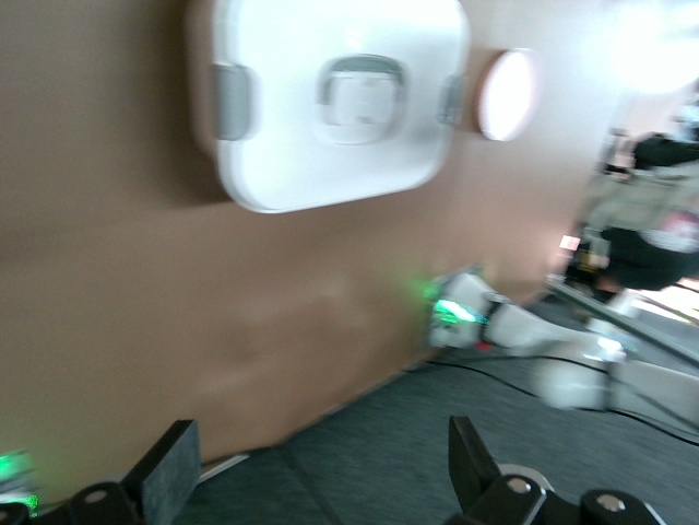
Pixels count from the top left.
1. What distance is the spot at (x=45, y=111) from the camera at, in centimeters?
Approximately 42.8 cm.
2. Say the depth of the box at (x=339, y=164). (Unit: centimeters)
Approximately 50.3 cm.
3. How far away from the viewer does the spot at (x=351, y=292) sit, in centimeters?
Approximately 86.8 cm.
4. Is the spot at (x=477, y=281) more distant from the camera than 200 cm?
No.
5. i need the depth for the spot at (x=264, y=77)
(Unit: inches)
Approximately 15.7 in.
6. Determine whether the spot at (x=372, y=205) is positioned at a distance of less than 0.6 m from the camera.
No.
